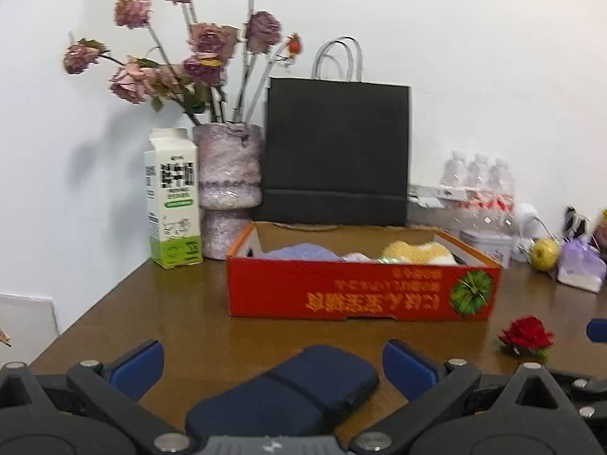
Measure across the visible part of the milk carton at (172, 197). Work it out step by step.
Actual size ~ 8.8 cm
Opposite edges: (146, 199), (198, 196)
Size in pixels = sqrt((198 - 146)**2 + (199 - 196)**2) = 52 px
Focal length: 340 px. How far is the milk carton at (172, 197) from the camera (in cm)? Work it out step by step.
Distance from the camera = focal length * actual size / size in pixels = 340 * 8.8 / 52 = 57.5 cm
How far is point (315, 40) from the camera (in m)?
0.606
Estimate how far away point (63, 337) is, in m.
0.318
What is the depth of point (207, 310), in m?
0.407
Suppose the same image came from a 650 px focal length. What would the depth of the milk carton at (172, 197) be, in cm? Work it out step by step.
Distance from the camera = focal length * actual size / size in pixels = 650 * 8.8 / 52 = 110.0 cm
